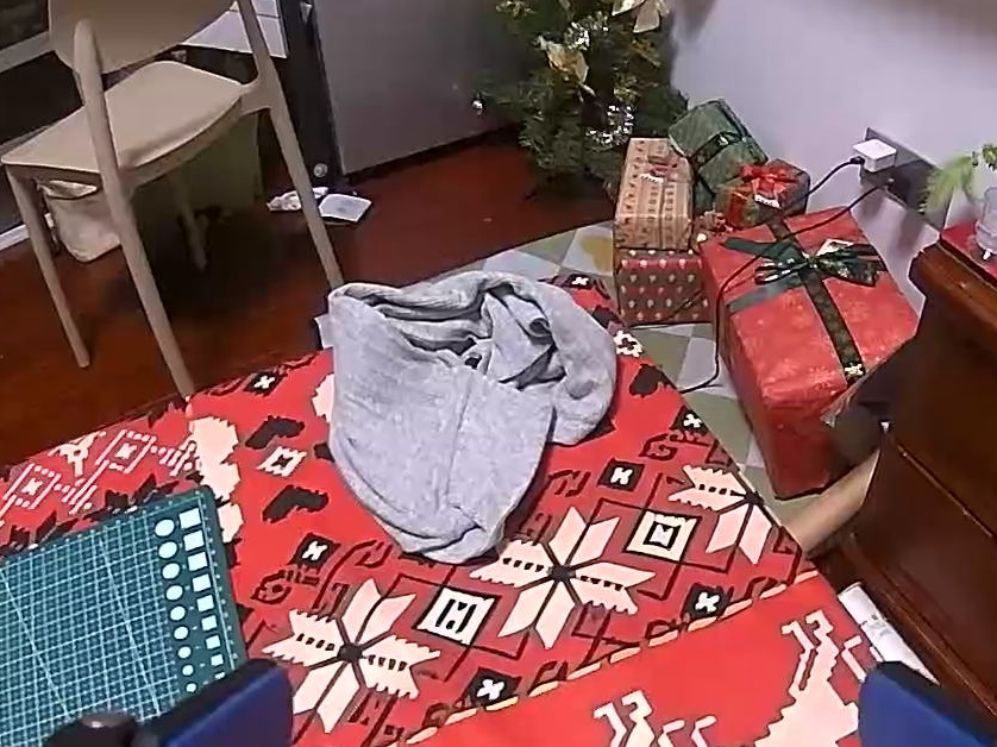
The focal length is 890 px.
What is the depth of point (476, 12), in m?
1.654
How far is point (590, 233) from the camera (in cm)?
158.9
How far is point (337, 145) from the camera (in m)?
1.712
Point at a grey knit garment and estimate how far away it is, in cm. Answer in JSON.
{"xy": [455, 375], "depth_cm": 57.1}
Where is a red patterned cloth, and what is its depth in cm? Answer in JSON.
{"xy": [640, 531], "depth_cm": 52.6}
